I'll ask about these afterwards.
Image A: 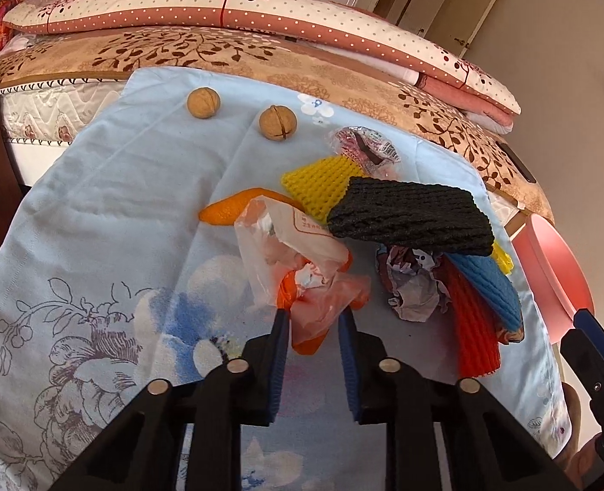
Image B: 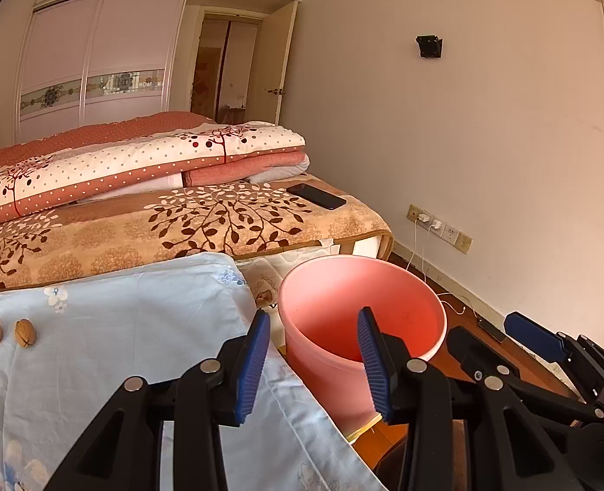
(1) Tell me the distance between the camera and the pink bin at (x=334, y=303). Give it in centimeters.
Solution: 43.8cm.
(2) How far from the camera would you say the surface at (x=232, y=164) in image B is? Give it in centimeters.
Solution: 67.8cm.
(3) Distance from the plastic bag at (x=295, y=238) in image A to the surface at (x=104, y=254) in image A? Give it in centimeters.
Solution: 11.6cm.
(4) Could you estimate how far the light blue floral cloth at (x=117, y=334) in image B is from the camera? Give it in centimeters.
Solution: 25.8cm.
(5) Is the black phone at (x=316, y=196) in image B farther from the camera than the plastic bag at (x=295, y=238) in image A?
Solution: Yes.
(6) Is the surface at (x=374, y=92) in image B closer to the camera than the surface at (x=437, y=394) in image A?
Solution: No.
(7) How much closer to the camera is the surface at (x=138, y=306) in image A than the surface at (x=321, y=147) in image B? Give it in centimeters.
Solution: 195.6cm.
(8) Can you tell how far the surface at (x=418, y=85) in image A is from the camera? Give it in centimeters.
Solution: 55.4cm.
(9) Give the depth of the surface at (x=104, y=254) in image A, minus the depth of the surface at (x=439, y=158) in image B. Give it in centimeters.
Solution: -109.7cm.
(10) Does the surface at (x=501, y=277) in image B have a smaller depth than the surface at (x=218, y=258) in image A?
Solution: No.
